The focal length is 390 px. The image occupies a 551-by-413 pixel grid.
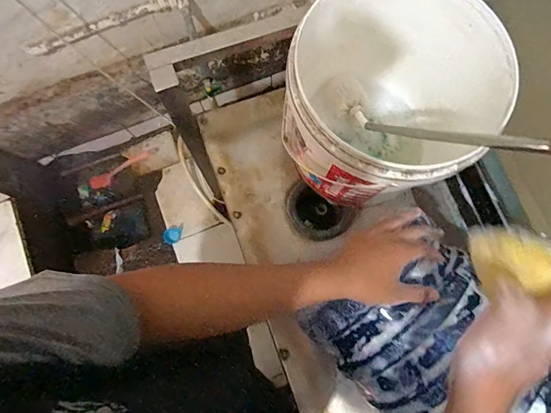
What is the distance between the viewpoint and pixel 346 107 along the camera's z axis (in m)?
0.741

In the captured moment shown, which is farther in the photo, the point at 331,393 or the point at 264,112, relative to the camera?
the point at 264,112

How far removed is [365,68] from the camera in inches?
28.41

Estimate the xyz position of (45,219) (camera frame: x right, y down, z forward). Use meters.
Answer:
(-0.879, 0.047, 1.506)

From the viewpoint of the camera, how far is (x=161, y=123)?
1.509 m

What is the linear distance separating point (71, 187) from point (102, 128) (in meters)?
0.347

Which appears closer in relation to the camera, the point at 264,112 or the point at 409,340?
the point at 409,340

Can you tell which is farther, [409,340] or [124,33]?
[124,33]

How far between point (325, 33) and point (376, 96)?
0.203 m

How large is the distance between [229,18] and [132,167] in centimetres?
71.4

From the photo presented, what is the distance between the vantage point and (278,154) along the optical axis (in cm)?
77.9

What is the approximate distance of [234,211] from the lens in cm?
77.3

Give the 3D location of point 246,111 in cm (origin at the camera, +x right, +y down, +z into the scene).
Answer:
(-5.9, -19.7, 79.2)

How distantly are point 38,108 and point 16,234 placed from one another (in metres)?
0.394

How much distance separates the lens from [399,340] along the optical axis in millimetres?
490

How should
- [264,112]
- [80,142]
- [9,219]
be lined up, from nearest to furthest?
1. [264,112]
2. [9,219]
3. [80,142]

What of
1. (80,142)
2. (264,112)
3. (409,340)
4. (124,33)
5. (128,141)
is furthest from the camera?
(128,141)

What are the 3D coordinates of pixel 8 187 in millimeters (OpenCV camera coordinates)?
(-895, -68, 1314)

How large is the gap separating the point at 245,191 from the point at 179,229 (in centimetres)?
73.2

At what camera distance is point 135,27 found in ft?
3.342

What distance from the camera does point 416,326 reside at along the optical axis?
0.485 m

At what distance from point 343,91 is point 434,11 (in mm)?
201

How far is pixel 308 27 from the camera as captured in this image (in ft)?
1.842
